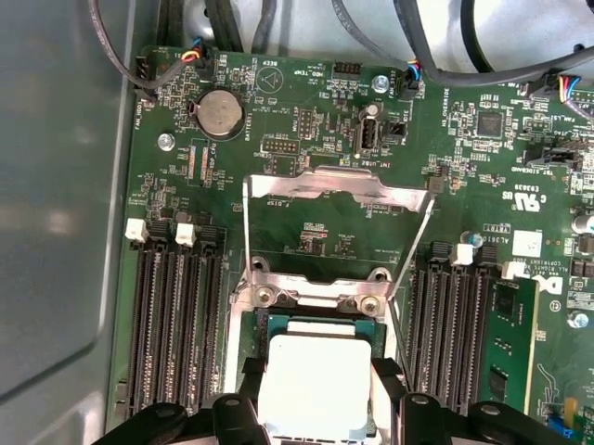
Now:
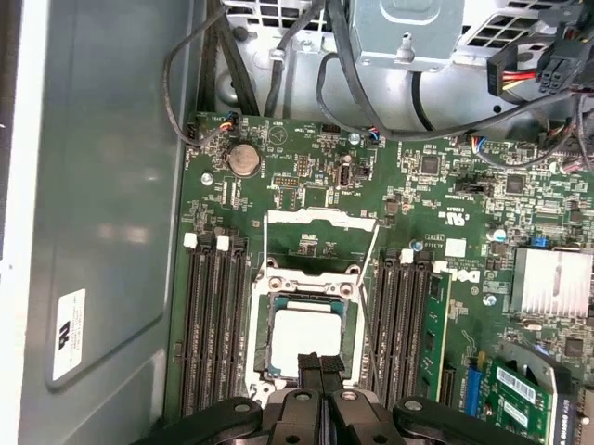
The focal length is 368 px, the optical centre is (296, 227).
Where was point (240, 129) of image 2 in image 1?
[216, 71]
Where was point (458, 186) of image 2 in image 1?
[531, 154]
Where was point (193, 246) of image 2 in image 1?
[140, 238]
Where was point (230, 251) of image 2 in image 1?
[199, 247]
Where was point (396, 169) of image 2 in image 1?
[441, 129]
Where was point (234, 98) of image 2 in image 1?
[209, 33]
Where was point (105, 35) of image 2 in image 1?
out of view
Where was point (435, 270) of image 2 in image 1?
[505, 275]
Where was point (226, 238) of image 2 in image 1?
[191, 227]
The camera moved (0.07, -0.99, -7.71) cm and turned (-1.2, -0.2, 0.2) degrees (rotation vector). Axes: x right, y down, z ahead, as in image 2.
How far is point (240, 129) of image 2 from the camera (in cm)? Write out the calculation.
In image 1: (216, 71)
Lens distortion: small
Without the rotation = (216, 71) rotated by (1.2, 0.2, -0.2) degrees = (216, 62)
Parallax in y = 62 - 129 = -67 px
Pixels from centre = 62 - 227 = -165 px
Depth = (focal length * move down - pixels from centre * move ahead) / parallax = (368 * (-0.99) - (-165) * (-7.71)) / (-67) = (-364.32 - 1272.15) / (-67) = -1636.47 / (-67) = 24.4 cm
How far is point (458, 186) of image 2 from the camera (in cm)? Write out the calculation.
In image 1: (531, 154)
Lens distortion: small
Without the rotation = (531, 154) rotated by (1.2, 0.2, -0.2) degrees = (534, 145)
Parallax in x = 534 - 458 = 76 px
Pixels from centre = 534 - 296 = 238 px
Depth = (focal length * move right - pixels from centre * move ahead) / parallax = (368 * 0.07 - 238 * (-7.71)) / 76 = (25.76 - (-1834.98)) / 76 = 1860.74 / 76 = 24.5 cm
